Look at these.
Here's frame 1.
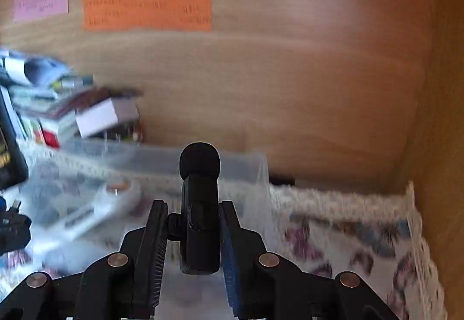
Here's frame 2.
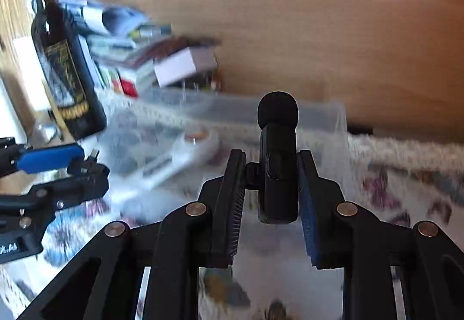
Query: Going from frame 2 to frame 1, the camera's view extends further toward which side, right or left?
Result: right
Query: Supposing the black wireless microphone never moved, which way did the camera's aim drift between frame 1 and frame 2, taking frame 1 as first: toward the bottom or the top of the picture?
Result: the bottom
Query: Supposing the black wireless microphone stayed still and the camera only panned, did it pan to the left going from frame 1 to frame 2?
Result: yes
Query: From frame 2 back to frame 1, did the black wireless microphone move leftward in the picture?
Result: yes
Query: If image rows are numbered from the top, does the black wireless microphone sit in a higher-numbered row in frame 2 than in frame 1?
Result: no
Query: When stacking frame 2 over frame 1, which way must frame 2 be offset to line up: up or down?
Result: down
